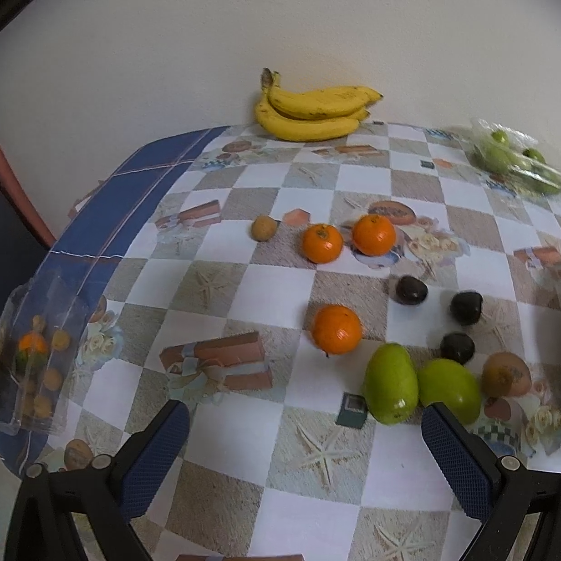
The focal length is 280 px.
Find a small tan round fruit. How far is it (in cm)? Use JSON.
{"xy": [264, 228], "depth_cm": 26.0}
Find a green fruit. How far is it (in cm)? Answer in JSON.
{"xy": [390, 378], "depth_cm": 16.2}
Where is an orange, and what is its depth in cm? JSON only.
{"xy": [372, 234], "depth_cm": 23.0}
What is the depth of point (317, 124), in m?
0.359
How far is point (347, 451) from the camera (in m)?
0.174
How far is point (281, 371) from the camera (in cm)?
20.8
